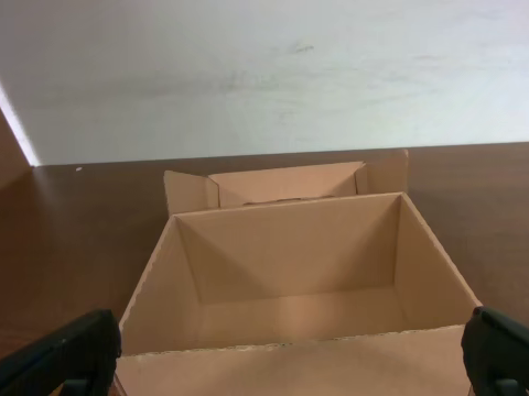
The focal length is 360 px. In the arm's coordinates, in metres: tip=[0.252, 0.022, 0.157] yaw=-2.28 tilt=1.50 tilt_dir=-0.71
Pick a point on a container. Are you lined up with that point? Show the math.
Container: pixel (297, 264)
Spot straight below the gripper: below the picture
Error right in the picture: about -0.011 m
Error up in the picture: about 0.182 m
Picture right, in the arm's axes = (cos(yaw), sin(yaw)) = (cos(-2.28), sin(-2.28)) = (-0.651, -0.759)
Picture up, in the arm's axes = (-sin(yaw), cos(yaw)) = (0.759, -0.651)
Move = error right * picture right + error up * picture up = -0.011 * (-0.651, -0.759) + 0.182 * (0.759, -0.651) = (0.145, -0.110) m
Goal = tip + move = (0.252, 0.022) + (0.145, -0.110) = (0.397, -0.088) m
Distance to move = sqrt(0.145^2 + (-0.110)^2) = 0.182 m
Lined up (within 0.02 m)? 0.182 >= 0.02, so no
